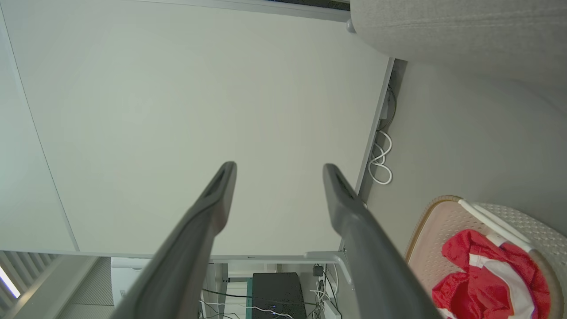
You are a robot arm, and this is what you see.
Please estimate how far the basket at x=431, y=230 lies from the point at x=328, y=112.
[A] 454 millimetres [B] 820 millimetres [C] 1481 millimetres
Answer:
A
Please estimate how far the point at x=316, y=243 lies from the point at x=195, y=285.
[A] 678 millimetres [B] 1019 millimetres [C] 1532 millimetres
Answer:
B
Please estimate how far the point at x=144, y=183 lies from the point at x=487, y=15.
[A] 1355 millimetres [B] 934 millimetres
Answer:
B
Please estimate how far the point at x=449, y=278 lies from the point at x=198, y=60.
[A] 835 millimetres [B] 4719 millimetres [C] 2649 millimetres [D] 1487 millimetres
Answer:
A
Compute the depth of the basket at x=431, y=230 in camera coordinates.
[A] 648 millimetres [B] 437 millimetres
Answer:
B
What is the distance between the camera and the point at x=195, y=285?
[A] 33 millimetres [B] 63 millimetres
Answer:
B
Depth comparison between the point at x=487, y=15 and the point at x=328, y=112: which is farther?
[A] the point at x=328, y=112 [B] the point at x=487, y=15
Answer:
A
